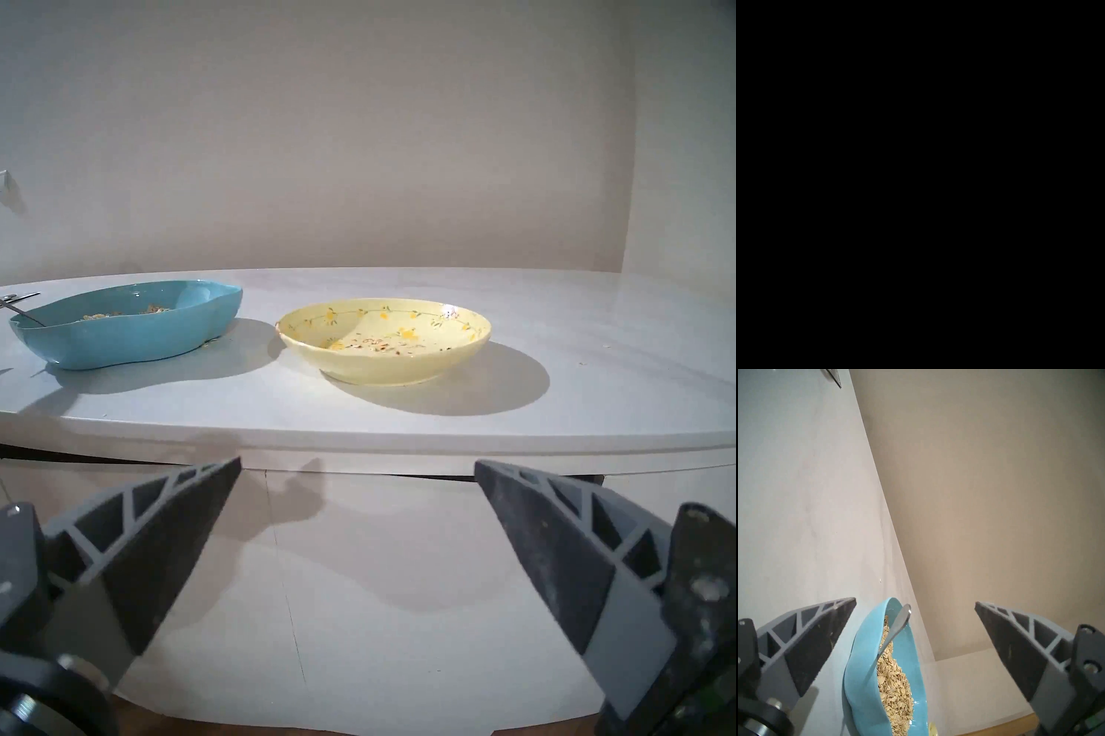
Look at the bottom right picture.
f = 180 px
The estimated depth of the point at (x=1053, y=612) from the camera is 1288 millimeters.
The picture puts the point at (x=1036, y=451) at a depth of 863 millimeters.
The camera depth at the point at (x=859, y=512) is 384 millimeters.
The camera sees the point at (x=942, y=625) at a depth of 1267 millimeters.
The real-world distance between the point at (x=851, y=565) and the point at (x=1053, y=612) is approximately 1592 millimeters.
